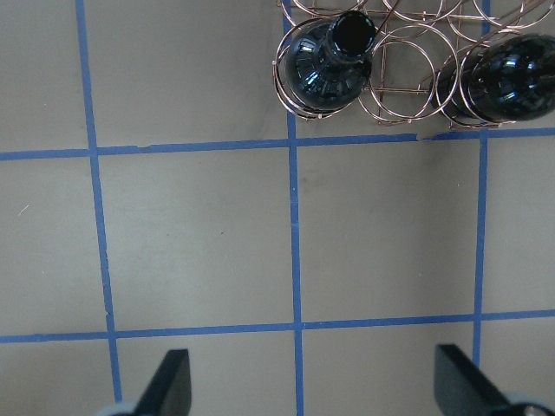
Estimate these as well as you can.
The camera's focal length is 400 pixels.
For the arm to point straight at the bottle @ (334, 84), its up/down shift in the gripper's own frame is 140 millimetres up.
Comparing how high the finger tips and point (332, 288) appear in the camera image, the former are lower.
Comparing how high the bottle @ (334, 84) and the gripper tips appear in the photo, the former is higher.
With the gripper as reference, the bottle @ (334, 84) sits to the right.
